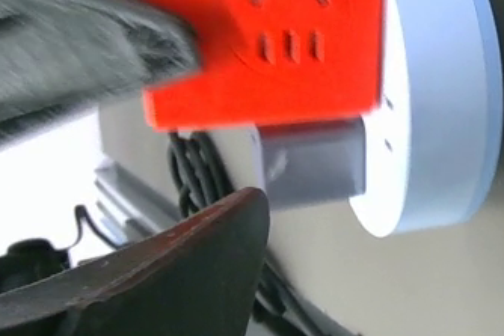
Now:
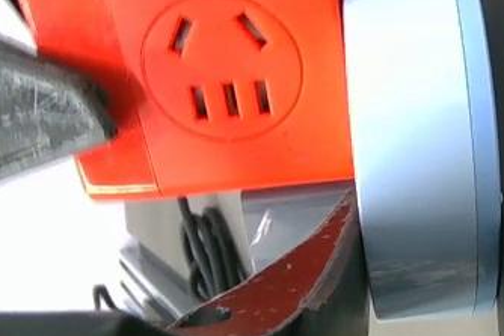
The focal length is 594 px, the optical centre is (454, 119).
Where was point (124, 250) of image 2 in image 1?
[99, 170]
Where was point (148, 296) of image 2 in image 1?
[128, 216]
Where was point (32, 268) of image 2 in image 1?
[3, 186]
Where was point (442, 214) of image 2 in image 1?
moved
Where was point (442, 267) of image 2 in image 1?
on the gripper
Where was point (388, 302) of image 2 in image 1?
on the gripper
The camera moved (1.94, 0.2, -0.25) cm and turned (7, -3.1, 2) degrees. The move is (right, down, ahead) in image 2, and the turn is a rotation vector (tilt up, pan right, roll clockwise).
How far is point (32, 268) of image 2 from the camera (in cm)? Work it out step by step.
In image 1: (3, 186)
Lens distortion: too large to triangulate
Depth ≈ 75.4 cm
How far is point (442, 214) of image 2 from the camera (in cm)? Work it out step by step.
In image 1: it moved, so can't triangulate
Depth ≈ 11.7 cm
